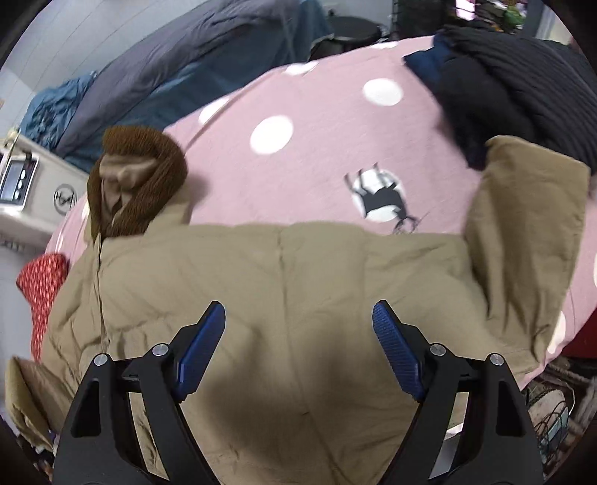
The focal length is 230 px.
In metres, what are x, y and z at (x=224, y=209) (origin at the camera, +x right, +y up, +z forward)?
(-0.106, 0.046, 0.322)

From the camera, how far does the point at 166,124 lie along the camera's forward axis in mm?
881

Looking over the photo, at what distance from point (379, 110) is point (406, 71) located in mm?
150

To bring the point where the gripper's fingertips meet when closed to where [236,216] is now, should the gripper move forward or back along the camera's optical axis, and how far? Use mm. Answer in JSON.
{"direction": "forward", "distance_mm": 186}

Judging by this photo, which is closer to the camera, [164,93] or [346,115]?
[346,115]

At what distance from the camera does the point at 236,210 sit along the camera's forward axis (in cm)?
31.8

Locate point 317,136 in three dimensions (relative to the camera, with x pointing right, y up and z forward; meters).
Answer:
(0.030, 0.160, 0.327)

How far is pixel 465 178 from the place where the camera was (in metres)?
0.266

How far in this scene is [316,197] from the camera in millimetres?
303

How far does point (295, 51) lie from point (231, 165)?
0.683 m

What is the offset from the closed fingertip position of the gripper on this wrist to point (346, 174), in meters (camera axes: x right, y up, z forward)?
(0.067, 0.128, 0.174)

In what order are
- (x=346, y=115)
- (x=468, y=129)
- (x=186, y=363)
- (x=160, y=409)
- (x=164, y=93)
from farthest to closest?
1. (x=164, y=93)
2. (x=346, y=115)
3. (x=468, y=129)
4. (x=186, y=363)
5. (x=160, y=409)

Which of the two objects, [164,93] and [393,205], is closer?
[393,205]

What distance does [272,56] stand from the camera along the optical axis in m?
0.641

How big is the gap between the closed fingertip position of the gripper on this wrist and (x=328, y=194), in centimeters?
20.2

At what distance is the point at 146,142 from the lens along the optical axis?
246mm

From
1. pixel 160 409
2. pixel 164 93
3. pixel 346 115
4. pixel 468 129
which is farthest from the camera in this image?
pixel 164 93

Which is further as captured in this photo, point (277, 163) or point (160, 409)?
point (277, 163)

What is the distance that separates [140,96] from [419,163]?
1059 millimetres

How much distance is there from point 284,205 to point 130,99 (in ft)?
3.196

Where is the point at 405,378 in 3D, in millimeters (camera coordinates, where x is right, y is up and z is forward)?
(41, -52, 69)

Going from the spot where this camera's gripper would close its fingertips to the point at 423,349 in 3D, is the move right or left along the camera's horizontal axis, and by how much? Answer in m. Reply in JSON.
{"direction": "right", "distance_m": 0.047}

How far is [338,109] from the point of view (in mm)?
333

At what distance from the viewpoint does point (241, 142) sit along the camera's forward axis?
1.148ft

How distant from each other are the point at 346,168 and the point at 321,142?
0.193 ft

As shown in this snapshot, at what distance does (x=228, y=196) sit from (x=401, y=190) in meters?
0.246

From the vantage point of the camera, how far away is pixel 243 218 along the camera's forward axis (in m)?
0.313
